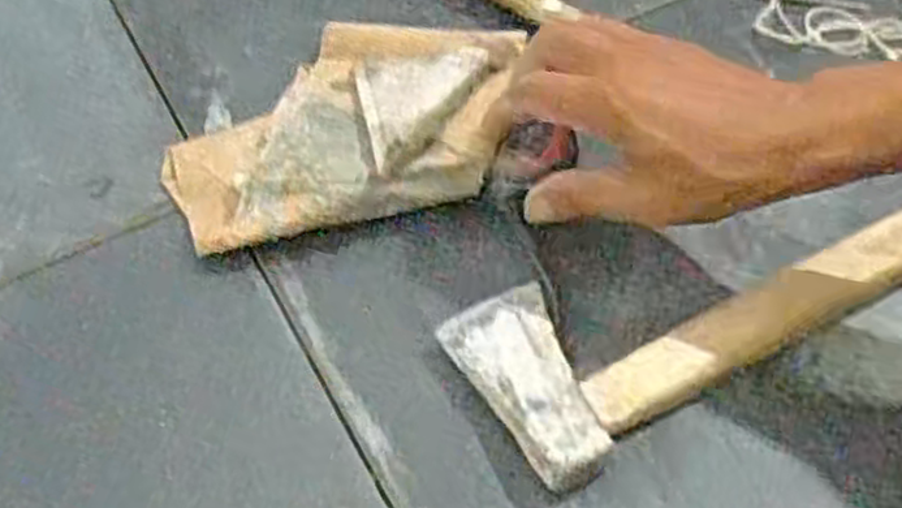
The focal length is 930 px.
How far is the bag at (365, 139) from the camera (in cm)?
53.4
